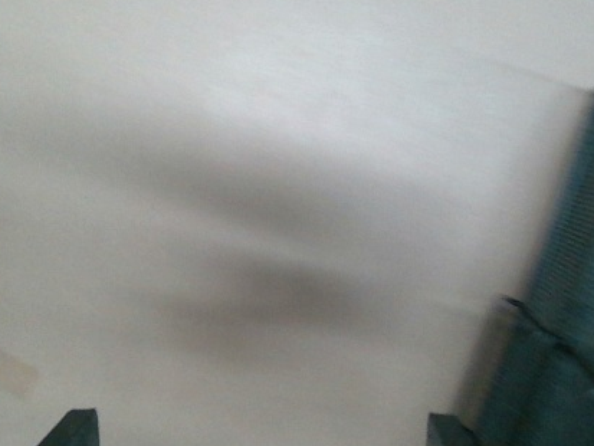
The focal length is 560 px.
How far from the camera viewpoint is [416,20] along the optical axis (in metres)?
0.316

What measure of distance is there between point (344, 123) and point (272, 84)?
4.7cm

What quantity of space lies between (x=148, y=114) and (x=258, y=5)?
0.291 feet

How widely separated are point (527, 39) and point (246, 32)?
0.530ft

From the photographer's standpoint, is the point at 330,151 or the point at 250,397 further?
the point at 250,397

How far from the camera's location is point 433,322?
0.346 meters

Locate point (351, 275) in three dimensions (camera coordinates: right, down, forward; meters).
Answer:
(0.033, 0.032, 0.341)

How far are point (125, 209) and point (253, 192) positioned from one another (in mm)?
78

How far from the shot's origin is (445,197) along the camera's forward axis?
33.3 centimetres

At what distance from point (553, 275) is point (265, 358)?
17.8 cm

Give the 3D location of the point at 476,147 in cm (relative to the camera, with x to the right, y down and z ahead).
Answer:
(10.7, -4.5, 32.8)

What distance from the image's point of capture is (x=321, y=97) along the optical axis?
1.061 ft

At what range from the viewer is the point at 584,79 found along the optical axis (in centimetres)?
32.1

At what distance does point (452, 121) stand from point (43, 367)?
0.294 metres

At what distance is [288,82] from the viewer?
1.056 ft

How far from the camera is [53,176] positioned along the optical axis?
0.331 metres

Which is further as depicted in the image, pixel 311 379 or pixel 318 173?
pixel 311 379

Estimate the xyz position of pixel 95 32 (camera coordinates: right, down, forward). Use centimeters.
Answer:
(-11.5, -10.9, 31.7)

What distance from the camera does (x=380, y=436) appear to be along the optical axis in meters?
0.359

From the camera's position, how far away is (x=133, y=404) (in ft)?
1.166

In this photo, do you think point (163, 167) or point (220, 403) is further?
point (220, 403)
